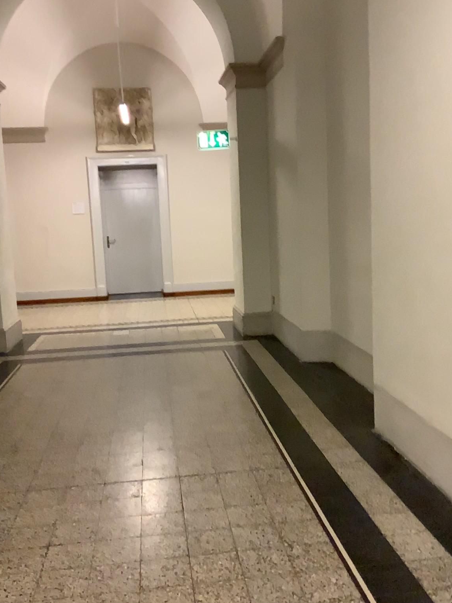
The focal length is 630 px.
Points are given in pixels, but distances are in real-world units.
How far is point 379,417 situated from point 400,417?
21 centimetres

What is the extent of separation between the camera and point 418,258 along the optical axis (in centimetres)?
327

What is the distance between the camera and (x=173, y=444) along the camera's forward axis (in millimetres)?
3827

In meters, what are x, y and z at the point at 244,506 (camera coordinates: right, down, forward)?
(0.09, 0.97, 3.02)

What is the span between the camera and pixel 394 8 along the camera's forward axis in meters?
3.35

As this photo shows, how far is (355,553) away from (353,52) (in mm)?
3616

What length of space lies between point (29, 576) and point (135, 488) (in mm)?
823

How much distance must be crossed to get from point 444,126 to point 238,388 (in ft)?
8.85

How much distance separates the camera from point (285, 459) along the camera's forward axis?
3559 mm

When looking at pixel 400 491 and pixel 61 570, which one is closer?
pixel 61 570

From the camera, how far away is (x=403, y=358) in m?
3.60

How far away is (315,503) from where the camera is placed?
119 inches

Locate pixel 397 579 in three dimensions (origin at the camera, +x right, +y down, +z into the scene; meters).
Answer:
(0.64, 1.04, 2.39)

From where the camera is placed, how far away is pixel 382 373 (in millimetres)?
3900

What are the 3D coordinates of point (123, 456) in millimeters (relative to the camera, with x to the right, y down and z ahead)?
(-594, 895, 3663)

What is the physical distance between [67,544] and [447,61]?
2.69 meters

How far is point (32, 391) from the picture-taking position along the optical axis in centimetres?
499

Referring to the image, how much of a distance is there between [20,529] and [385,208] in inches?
101

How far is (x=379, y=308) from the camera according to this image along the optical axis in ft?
12.5
